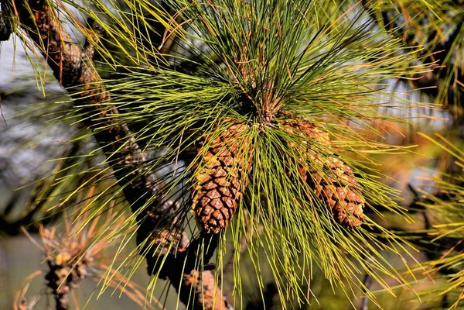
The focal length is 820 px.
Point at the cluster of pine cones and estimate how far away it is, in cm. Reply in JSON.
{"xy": [237, 165], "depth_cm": 76.1}
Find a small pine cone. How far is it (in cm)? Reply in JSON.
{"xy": [220, 180], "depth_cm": 73.3}
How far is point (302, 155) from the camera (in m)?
0.764
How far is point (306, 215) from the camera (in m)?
0.791
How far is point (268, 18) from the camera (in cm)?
77.6
